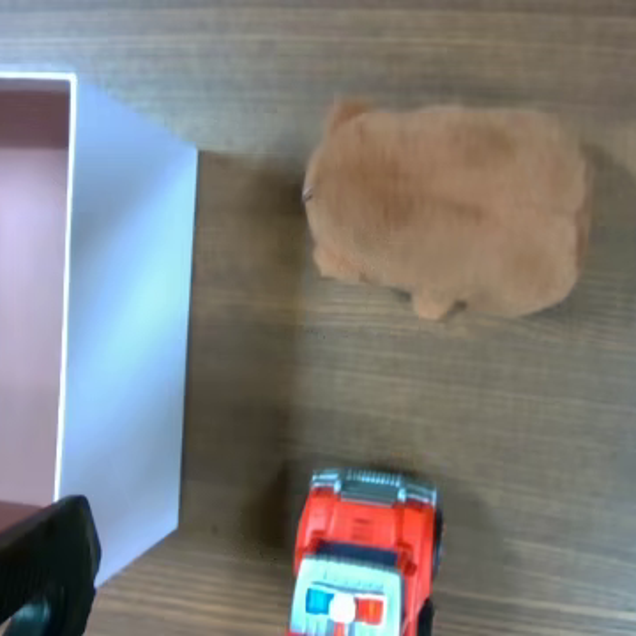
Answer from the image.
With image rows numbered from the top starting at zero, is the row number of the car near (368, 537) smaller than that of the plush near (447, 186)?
no
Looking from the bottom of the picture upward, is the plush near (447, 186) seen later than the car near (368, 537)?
yes
